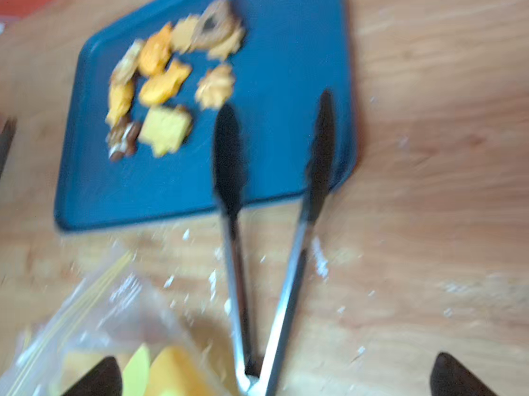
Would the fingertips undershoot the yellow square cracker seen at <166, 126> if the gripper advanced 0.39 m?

no

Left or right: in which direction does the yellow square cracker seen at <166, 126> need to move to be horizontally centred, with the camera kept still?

right

